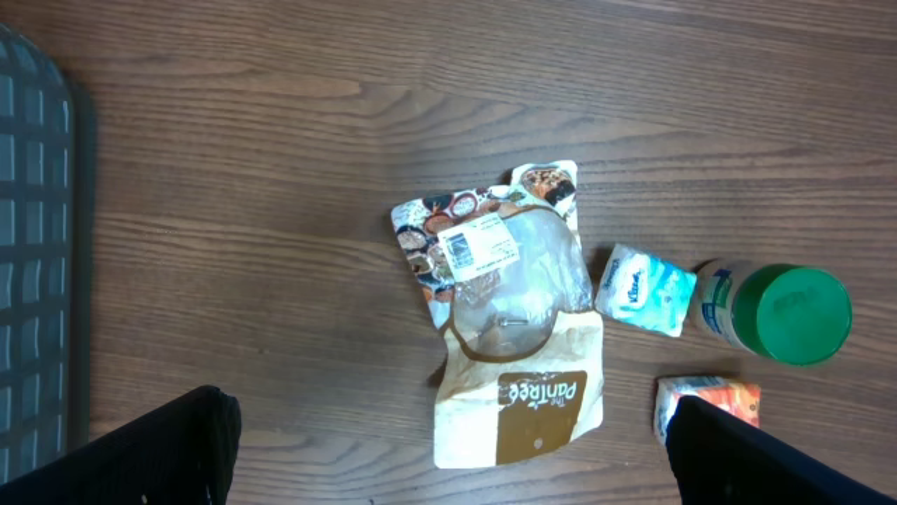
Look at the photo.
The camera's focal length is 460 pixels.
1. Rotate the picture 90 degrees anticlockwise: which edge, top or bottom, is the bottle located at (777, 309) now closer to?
top
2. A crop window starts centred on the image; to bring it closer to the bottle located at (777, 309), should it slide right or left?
right
